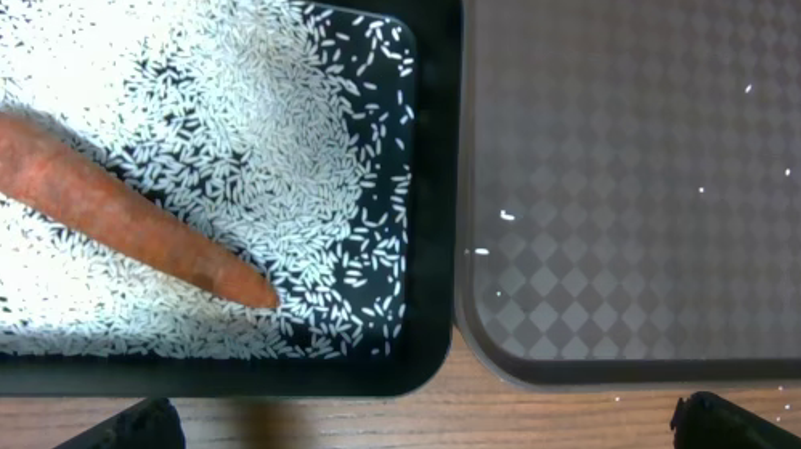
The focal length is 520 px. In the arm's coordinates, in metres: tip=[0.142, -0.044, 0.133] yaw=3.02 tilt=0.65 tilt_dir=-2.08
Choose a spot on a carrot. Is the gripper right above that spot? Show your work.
Carrot: at (12, 154)
Where the gripper would land: (330, 357)
Gap right in the picture ≈ -0.117 m
Gap up in the picture ≈ 0.073 m
Picture right, in the arm's axes = (cos(yaw), sin(yaw)) = (cos(3.02), sin(3.02)) = (-0.993, 0.121)
Picture up, in the arm's axes = (-sin(yaw), cos(yaw)) = (-0.121, -0.993)
Move = gap right × picture right + gap up × picture up = -0.117 × (-0.993, 0.121) + 0.073 × (-0.121, -0.993) = (0.107, -0.087) m
New position = tip + move = (0.142, -0.044) + (0.107, -0.087) = (0.249, -0.131) m
Distance to move = √(0.107² + (-0.087)²) = 0.138 m
Lined up (within 0.02 m)? 0.138 ≥ 0.02, so no
